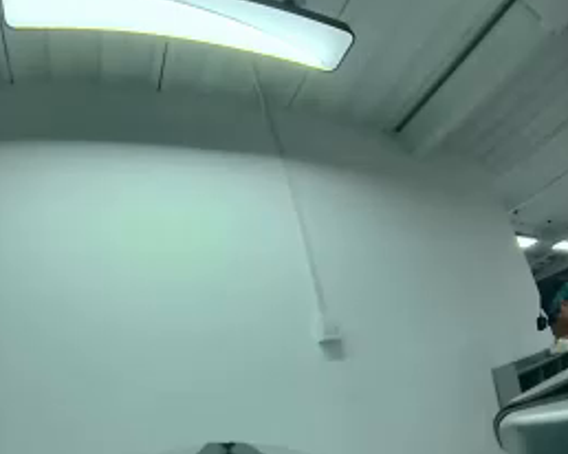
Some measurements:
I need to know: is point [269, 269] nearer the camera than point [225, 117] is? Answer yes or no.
yes
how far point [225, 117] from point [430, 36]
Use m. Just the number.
1.14
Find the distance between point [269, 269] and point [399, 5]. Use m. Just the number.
1.37
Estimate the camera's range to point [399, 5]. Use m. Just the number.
1.46
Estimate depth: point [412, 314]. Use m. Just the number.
1.40
